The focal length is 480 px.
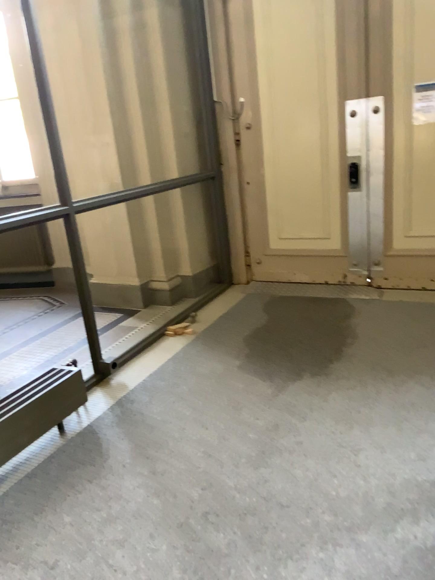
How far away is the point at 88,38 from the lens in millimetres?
4012

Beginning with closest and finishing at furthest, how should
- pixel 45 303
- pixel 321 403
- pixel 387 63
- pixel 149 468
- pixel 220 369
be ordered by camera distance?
pixel 149 468 → pixel 321 403 → pixel 220 369 → pixel 387 63 → pixel 45 303

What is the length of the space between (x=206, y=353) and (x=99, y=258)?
175cm

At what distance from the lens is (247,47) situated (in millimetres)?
4215

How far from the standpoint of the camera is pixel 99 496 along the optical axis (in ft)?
6.93

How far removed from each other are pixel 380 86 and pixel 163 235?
7.37 feet

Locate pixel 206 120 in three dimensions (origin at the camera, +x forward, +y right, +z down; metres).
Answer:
(4.55, -0.12, -1.59)

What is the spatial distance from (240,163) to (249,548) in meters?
3.52

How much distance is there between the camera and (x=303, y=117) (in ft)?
13.6

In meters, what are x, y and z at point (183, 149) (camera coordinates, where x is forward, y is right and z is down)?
(4.51, -0.33, -1.30)

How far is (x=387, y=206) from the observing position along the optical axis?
405 cm

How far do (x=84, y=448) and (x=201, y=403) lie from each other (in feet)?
2.26

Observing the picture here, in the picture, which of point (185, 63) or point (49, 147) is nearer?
point (49, 147)

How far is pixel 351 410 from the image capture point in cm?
255

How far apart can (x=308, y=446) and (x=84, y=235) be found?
124 inches

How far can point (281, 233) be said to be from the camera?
15.1ft

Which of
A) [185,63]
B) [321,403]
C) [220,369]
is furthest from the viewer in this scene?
[185,63]

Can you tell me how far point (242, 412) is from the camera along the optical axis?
2.65 metres

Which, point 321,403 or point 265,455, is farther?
point 321,403

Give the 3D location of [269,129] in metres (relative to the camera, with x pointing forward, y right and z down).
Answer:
(4.31, 0.46, -1.43)

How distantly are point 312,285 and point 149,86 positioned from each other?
2300 mm

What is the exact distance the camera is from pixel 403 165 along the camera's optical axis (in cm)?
391
